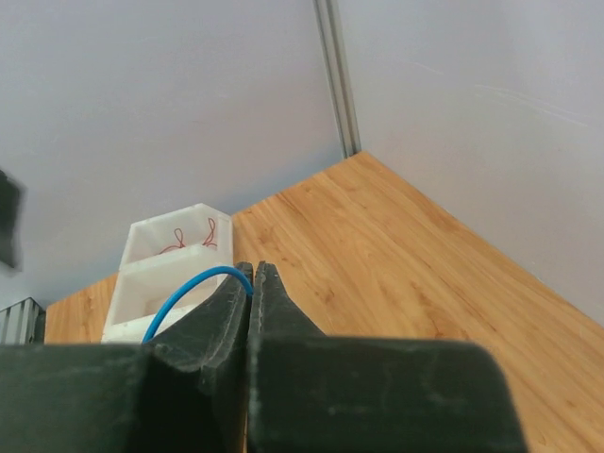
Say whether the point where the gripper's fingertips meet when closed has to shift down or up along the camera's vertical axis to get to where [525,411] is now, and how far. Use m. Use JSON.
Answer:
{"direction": "down", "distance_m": 0.178}

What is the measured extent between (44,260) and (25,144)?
9.28 inches

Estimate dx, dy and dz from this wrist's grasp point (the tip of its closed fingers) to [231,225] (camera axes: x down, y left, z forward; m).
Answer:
(-0.020, 0.120, 0.638)

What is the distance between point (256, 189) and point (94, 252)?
0.348 metres

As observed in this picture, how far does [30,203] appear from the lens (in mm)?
663

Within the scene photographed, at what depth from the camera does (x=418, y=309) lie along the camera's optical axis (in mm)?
563

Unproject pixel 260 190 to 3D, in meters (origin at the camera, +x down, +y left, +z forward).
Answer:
(-0.077, 0.091, 0.854)

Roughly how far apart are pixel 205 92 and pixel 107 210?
0.288m

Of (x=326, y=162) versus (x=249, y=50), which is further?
(x=326, y=162)

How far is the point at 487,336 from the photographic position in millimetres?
515

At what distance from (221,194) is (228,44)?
0.287 meters

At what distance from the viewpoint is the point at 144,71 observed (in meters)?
0.632

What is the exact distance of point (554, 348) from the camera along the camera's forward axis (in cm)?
48.7

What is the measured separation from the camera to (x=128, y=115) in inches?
25.89

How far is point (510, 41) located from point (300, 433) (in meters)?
0.491

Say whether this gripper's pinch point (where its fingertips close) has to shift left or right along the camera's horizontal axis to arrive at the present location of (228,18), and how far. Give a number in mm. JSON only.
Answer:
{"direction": "left", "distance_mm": 100}

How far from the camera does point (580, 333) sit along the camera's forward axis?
1.616 feet

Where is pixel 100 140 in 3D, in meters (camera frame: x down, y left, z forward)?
(-0.147, 0.344, 0.659)

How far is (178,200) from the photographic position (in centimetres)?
78.4

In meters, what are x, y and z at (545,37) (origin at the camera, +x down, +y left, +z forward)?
(-0.175, -0.223, 0.390)

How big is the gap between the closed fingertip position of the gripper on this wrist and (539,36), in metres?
0.394

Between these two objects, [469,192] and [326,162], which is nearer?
[469,192]

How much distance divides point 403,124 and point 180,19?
1.288 ft

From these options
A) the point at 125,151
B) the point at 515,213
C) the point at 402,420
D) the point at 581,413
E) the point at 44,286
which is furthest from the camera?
the point at 44,286

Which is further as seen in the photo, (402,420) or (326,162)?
(326,162)

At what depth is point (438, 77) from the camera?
546 millimetres

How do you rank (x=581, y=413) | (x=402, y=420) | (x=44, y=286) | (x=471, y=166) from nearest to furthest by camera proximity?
(x=402, y=420)
(x=581, y=413)
(x=471, y=166)
(x=44, y=286)
